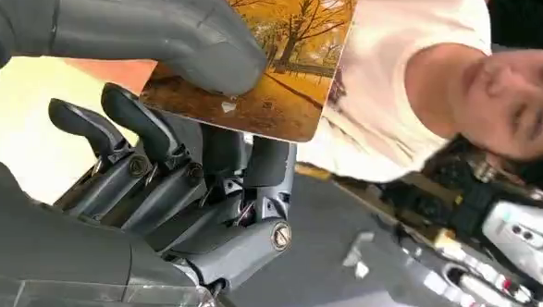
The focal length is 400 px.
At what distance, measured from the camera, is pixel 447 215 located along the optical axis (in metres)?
1.894

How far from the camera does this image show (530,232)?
1.606m

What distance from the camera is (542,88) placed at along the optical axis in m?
0.485

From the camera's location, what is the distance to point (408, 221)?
2138 mm

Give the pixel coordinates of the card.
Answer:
[269, 45]

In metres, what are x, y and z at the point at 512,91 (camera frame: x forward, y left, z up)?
(0.505, -0.299, 0.078)

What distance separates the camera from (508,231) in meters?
1.650

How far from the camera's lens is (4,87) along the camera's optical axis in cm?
44.8

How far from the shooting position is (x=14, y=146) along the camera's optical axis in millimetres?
485

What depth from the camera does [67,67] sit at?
1.600 feet
